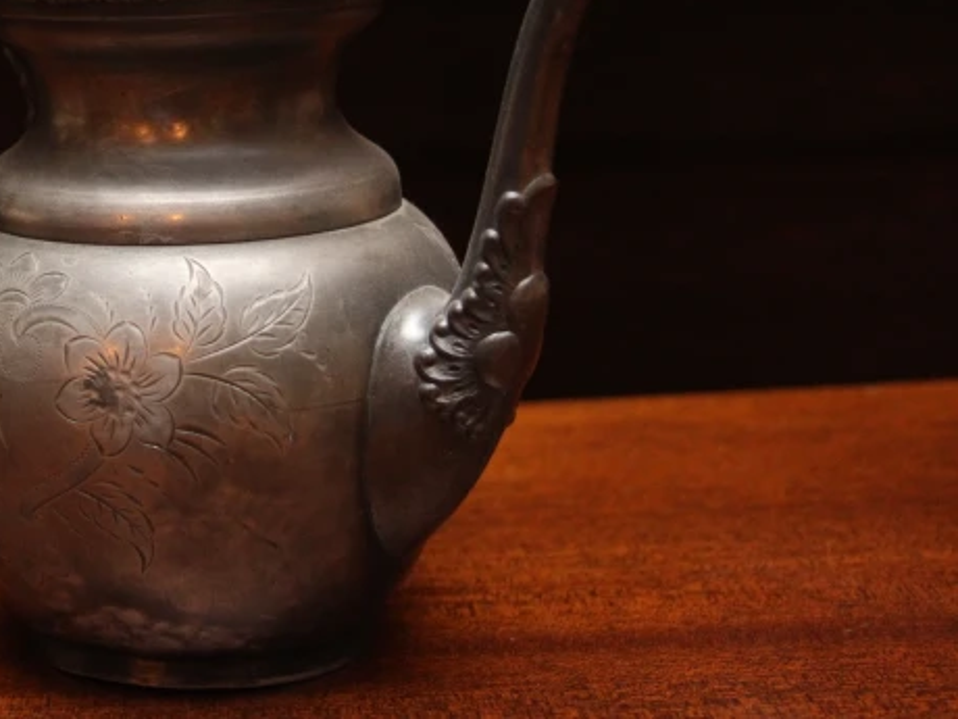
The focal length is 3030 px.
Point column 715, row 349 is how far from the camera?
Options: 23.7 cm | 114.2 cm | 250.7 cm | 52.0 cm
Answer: 114.2 cm
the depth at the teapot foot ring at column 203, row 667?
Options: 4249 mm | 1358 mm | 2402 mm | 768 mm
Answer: 768 mm
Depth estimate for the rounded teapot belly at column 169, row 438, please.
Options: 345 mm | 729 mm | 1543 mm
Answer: 729 mm
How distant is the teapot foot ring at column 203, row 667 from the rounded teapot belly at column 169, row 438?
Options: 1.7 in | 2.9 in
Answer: 2.9 in
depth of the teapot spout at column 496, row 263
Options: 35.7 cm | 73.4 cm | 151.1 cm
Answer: 73.4 cm
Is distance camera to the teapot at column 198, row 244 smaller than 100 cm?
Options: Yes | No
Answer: Yes
